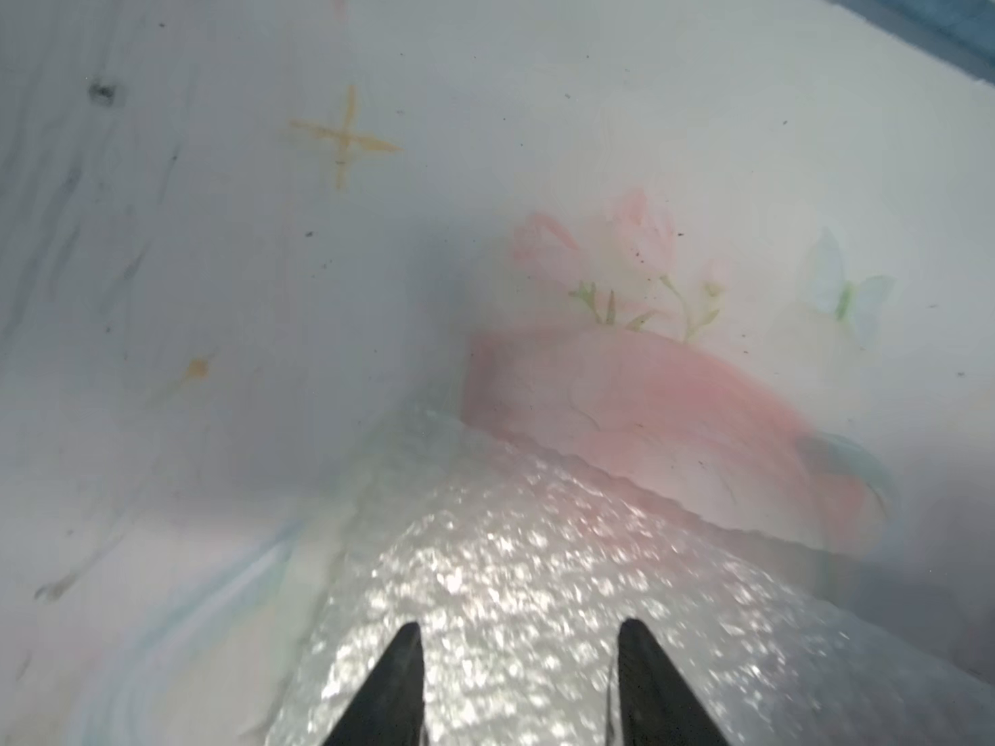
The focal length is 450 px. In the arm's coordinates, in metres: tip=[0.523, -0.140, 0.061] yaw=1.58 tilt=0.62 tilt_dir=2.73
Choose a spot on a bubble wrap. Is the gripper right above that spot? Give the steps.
Bubble wrap: at (505, 547)
Going straight down, the gripper lands at: (484, 544)
Offset right in the image ≈ 0.006 m
Offset up in the image ≈ -0.002 m
Image right, in the arm's axes = (cos(yaw), sin(yaw)) = (cos(1.58), sin(1.58)) = (-0.009, 1.000)
Image up, in the arm's axes = (-sin(yaw), cos(yaw)) = (-1.000, -0.009)
Move = offset right · image right + offset up · image up = 0.006 · (-0.009, 1.000) + (-0.002) · (-1.000, -0.009) = (0.002, 0.006) m
Target = tip + move = (0.523, -0.140) + (0.002, 0.006) = (0.525, -0.134) m
Distance to move = √(0.002² + 0.006²) = 0.006 m
Lined up (within 0.02 m)? 0.006 < 0.02, so yes
